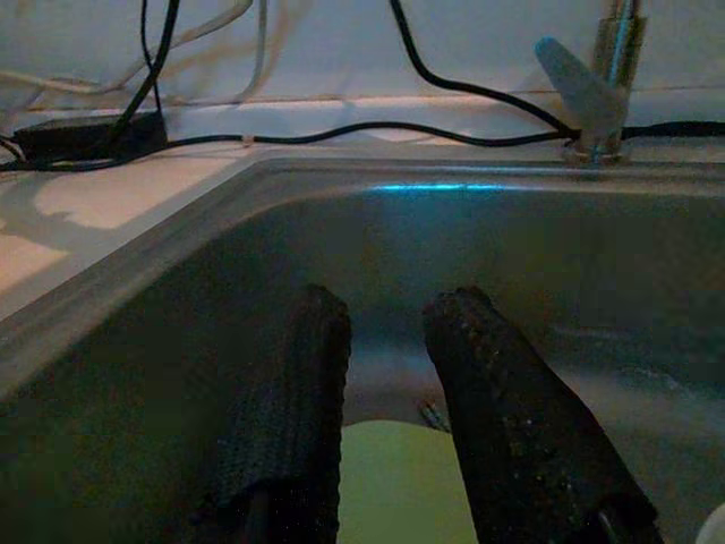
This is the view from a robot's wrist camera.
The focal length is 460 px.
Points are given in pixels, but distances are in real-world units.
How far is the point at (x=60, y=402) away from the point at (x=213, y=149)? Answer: 11.1 inches.
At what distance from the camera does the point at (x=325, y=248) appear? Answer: 12.4 inches.
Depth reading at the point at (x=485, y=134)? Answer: 13.8 inches.
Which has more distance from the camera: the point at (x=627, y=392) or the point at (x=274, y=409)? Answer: The point at (x=627, y=392).
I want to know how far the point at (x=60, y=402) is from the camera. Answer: 7.1 inches.
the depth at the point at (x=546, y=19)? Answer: 12.5 inches.
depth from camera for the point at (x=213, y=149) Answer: 16.2 inches.
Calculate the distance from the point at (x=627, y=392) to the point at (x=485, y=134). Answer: 8.6 inches.
